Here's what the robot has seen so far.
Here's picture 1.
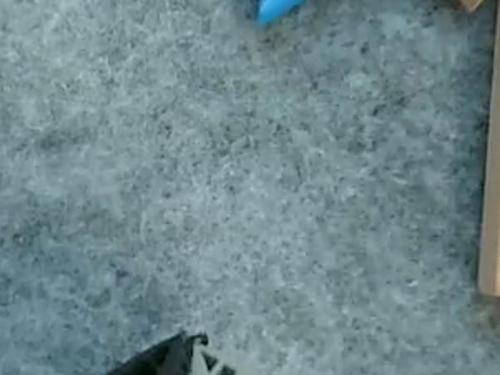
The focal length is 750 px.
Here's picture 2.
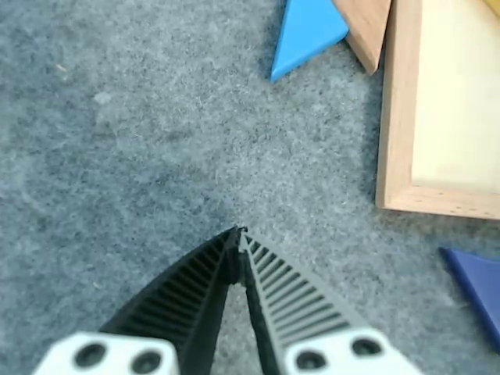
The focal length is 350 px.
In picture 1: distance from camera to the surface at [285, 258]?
around 13.6 centimeters
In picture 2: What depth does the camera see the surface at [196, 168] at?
around 13.5 centimeters
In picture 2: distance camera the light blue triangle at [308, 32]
around 13.0 centimeters
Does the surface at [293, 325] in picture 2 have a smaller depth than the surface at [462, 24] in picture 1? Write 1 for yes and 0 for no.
1
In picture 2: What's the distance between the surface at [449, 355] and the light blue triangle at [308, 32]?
around 13.2 centimeters
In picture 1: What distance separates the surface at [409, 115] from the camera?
around 14.1 centimeters
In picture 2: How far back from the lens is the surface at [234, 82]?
around 13.7 centimeters
